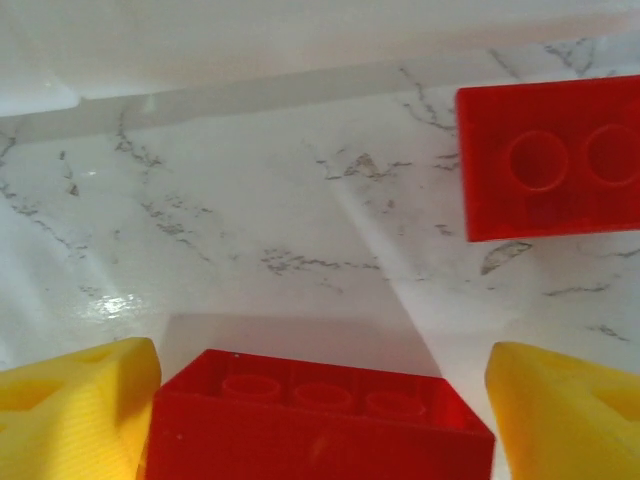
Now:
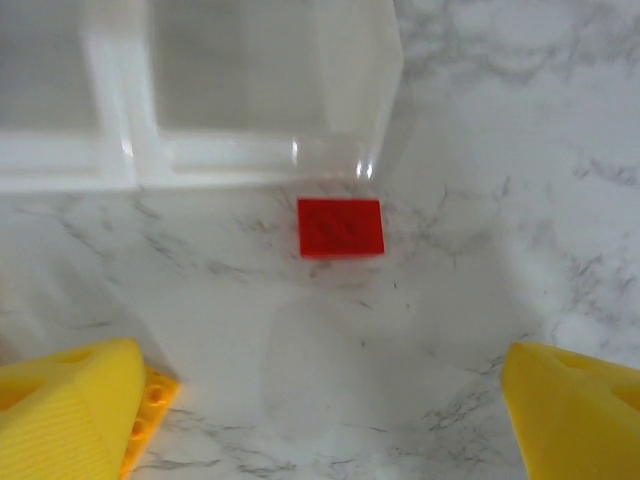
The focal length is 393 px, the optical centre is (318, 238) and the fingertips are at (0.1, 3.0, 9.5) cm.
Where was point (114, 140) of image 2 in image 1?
out of view
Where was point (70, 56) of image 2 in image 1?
out of view
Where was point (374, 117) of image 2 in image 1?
out of view
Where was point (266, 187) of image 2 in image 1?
[372, 74]
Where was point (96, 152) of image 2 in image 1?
out of view
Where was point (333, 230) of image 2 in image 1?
[552, 167]
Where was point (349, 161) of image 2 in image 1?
out of view
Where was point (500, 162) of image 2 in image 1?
out of view
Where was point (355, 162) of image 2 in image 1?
out of view
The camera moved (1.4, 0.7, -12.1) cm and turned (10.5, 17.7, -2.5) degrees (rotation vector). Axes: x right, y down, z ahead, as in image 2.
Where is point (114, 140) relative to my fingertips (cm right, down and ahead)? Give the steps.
Same point in image 1: out of view, so can't triangulate
Estimated depth: about 16.6 cm
Right of the camera = (x - centre x) * depth / focal length = (114 - 318) * 16.6 / 393 = -8.6 cm
Down from the camera = (y - centre y) * depth / focal length = (140 - 238) * 16.6 / 393 = -4.1 cm
From the fingertips = (right, down, depth) - fingertips = (-8.6, -4.1, 16.6) - (0.1, 3.0, 9.5) = (-8.7, -7.1, 7.1) cm
Is that point where the fingertips would close? no
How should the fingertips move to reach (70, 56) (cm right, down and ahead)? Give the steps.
Same point in image 1: out of view, so can't triangulate
Estimated depth: about 21.3 cm
Right of the camera: about -13.7 cm
Down from the camera: about -10.0 cm
From the fingertips = (right, down, depth) - fingertips = (-13.7, -10.0, 21.3) - (0.1, 3.0, 9.5) = (-13.8, -13.0, 11.8) cm
Is that point where the fingertips would close? no
